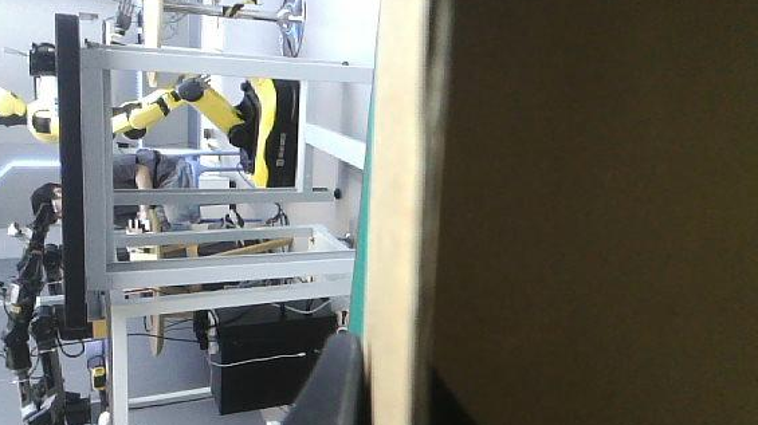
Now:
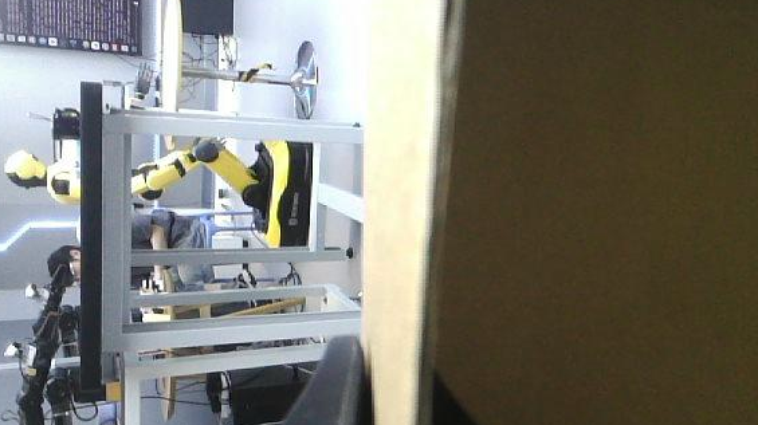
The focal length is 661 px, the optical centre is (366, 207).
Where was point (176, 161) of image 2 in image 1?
[159, 99]
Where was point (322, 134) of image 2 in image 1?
[309, 72]
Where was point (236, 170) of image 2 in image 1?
[222, 110]
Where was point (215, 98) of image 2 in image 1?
[199, 35]
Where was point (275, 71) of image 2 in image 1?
[261, 7]
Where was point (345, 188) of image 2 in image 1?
[333, 128]
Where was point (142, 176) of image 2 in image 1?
[125, 114]
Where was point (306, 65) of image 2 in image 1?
[293, 0]
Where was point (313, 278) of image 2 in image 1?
[300, 218]
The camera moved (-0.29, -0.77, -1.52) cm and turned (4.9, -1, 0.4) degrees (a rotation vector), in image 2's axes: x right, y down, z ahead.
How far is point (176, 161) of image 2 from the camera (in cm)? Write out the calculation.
In image 1: (159, 99)
Lens distortion: small
Without the rotation = (159, 99) rotated by (-4.9, 1, -0.4) degrees = (173, 158)
Parallax in x = 173 - 176 = -3 px, too small to triangulate
Depth ~ 340.2 cm
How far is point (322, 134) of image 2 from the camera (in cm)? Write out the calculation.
In image 1: (309, 72)
Lens distortion: small
Without the rotation = (309, 72) rotated by (-4.9, 1, -0.4) degrees = (321, 131)
Parallax in y = 131 - 134 = -3 px, too small to triangulate
Depth ~ 196.3 cm
